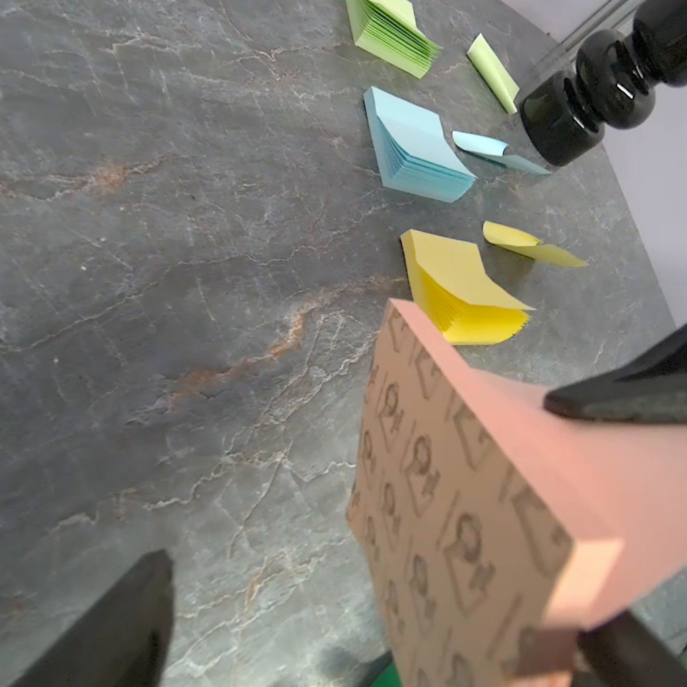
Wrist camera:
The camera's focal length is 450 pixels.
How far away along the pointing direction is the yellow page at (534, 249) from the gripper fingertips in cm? 33.7 cm
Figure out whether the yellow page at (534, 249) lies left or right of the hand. right
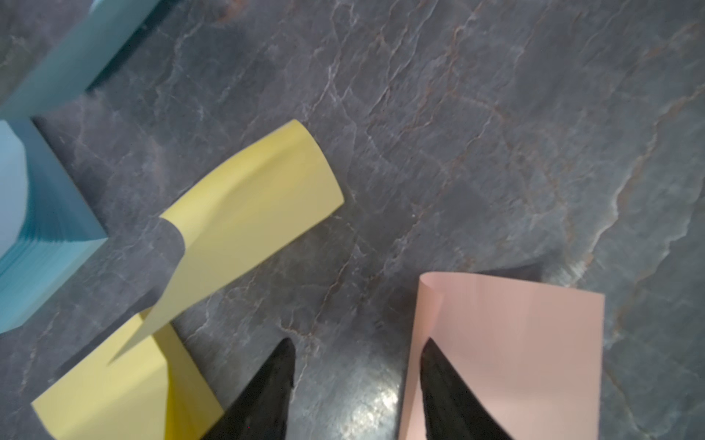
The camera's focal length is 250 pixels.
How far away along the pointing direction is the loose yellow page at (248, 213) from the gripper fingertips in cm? 3.6 cm
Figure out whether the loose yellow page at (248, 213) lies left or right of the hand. left
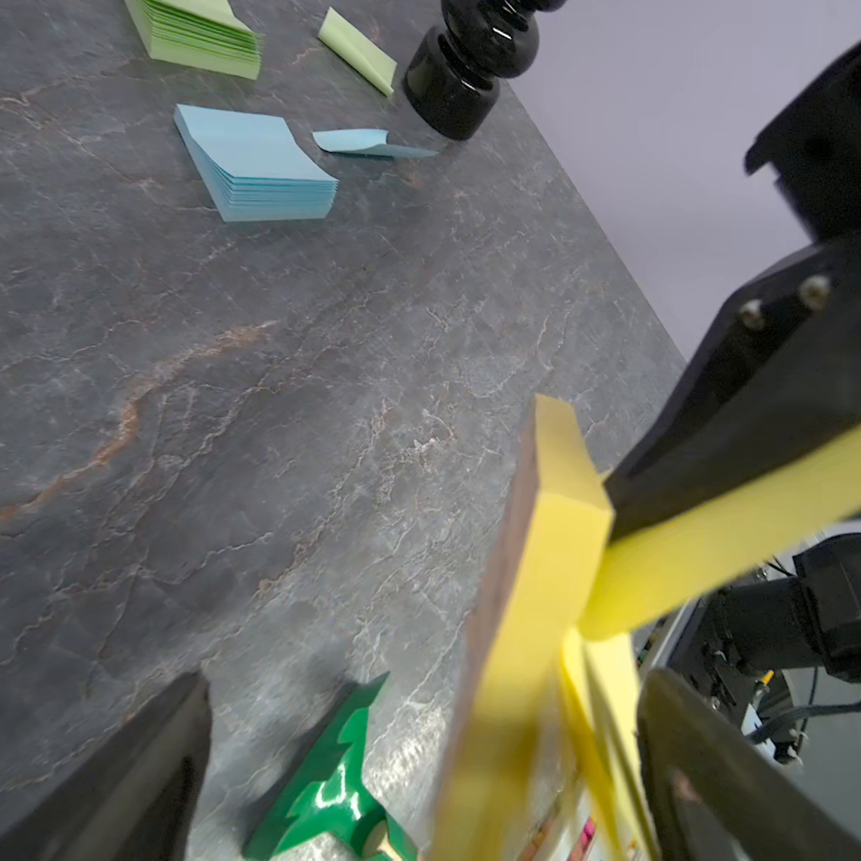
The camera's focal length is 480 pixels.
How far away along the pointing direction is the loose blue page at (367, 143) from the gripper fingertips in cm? 39.3 cm
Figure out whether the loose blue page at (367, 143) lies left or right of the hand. left
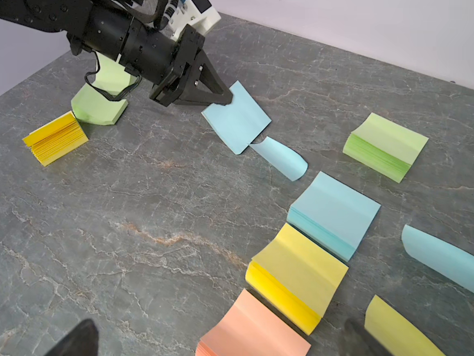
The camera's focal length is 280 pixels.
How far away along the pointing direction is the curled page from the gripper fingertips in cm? 28.9 cm
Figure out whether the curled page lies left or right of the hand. right
